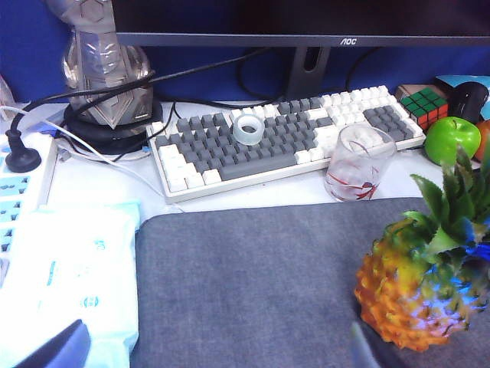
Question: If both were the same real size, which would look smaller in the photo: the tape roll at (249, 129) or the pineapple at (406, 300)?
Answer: The tape roll.

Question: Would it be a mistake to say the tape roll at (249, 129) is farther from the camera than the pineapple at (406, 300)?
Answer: No.

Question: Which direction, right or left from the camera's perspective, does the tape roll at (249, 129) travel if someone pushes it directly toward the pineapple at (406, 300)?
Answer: Right.

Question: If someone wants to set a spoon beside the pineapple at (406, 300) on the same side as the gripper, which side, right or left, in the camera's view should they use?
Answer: Left.

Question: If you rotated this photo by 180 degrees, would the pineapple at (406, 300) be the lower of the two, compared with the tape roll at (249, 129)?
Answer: No.

